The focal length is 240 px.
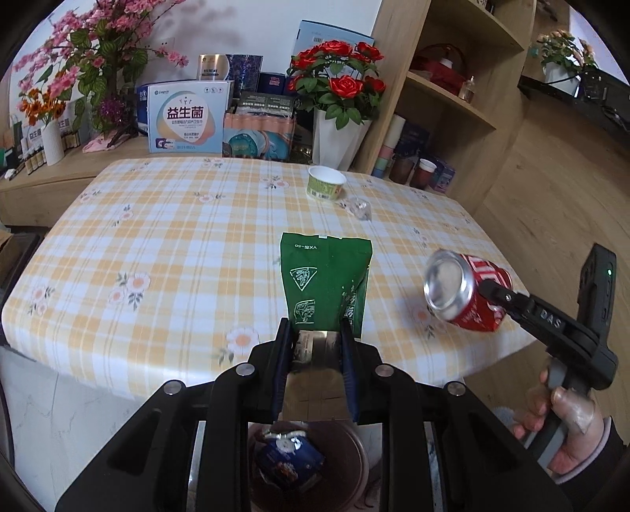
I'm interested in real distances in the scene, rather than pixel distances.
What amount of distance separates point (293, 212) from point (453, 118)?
87.5 centimetres

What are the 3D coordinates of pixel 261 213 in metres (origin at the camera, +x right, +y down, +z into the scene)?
(-0.097, -0.091, 0.441)

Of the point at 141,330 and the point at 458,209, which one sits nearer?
the point at 141,330

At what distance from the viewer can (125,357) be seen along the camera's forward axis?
0.199 m

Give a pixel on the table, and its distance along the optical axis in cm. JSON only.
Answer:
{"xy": [158, 236], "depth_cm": 33.8}

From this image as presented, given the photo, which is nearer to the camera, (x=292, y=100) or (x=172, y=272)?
(x=172, y=272)

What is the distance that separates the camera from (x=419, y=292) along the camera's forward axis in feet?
1.276

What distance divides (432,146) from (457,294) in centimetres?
102.9

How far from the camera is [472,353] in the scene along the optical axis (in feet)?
1.044

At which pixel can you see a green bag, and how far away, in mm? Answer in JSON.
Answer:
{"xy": [325, 284], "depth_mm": 110}

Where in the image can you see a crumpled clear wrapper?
[358, 207]

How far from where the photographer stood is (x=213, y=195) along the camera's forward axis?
449 mm

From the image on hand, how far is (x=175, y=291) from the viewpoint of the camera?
0.281 metres

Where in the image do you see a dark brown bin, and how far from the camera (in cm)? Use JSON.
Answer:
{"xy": [347, 465], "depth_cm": 40.6}

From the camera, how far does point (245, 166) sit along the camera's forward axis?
56.6 cm

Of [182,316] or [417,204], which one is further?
[417,204]

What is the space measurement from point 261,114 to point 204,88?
20.2 centimetres

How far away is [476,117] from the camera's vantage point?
23.82 inches

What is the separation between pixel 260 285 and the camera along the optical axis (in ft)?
1.063

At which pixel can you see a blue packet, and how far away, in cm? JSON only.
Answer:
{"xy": [289, 463], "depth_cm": 45.6}

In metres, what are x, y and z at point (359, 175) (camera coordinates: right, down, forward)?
(0.138, -0.258, 0.682)

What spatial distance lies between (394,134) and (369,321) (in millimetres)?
599
